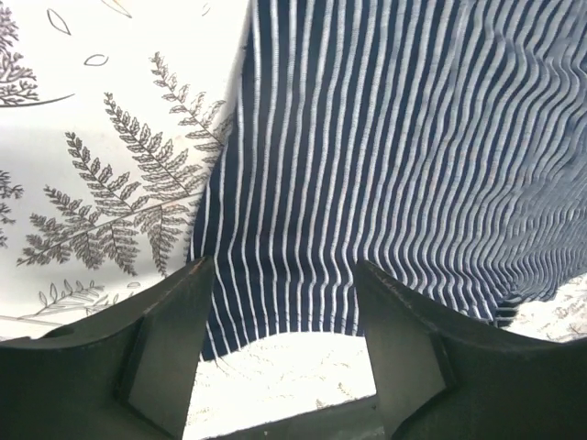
| depth of the point at 250,84 | 0.125 m |
| nearer item, the point at 363,170 vs the point at 332,325 | the point at 363,170 |
| the point at 441,71 to the point at 332,325 straight line | 0.143 m |
| lens-to-point at 441,71 distance | 0.147 m |
| 3D dist the point at 42,214 to the point at 363,170 | 0.127 m |
| the point at 105,284 depth from viewpoint | 0.147 m |
| farther from lens, the point at 474,175 or the point at 42,214 | the point at 474,175 |
